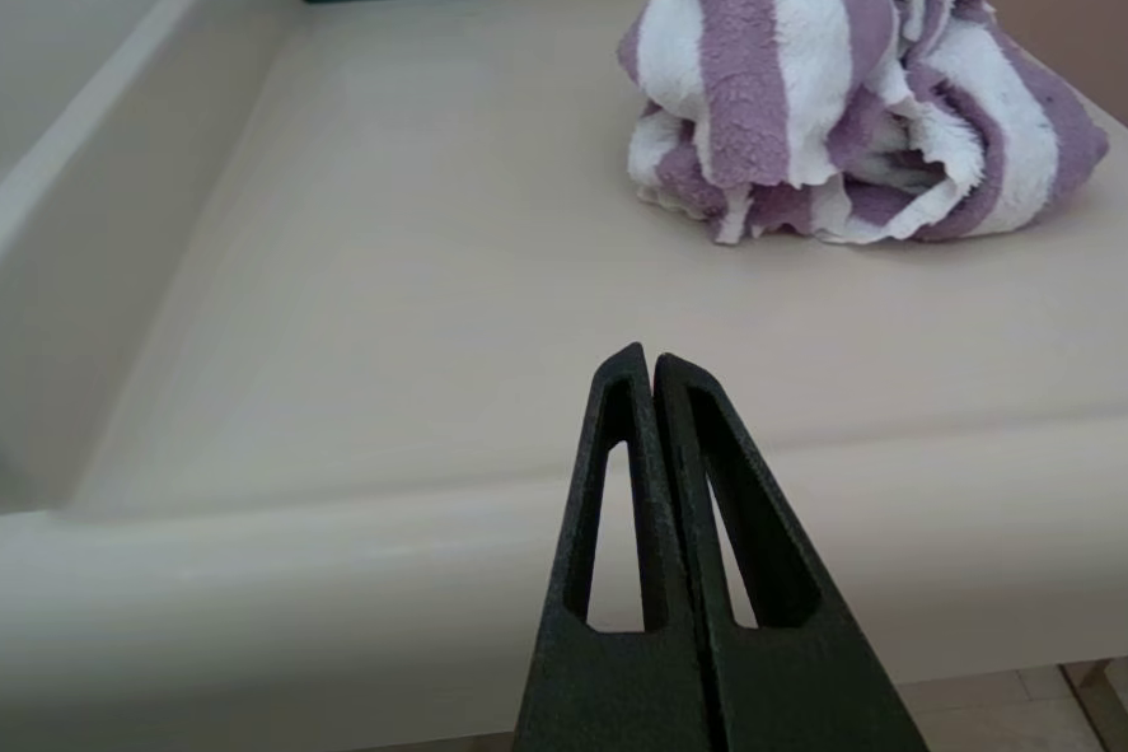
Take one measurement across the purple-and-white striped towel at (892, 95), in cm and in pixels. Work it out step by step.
Actual size ≈ 13.7 cm
Edge pixels: (647, 95), (1076, 95)
Apparent size = 1076 − 647 = 429 px
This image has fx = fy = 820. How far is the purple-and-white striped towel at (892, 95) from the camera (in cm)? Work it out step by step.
Distance from the camera = focal length × actual size / apparent size = 820 × 13.7 / 429 = 26.2 cm
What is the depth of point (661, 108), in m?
0.259
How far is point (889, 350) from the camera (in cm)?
22.9
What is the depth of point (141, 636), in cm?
18.1
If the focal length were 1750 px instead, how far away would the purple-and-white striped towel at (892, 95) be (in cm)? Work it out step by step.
Distance from the camera = focal length × actual size / apparent size = 1750 × 13.7 / 429 = 55.9 cm
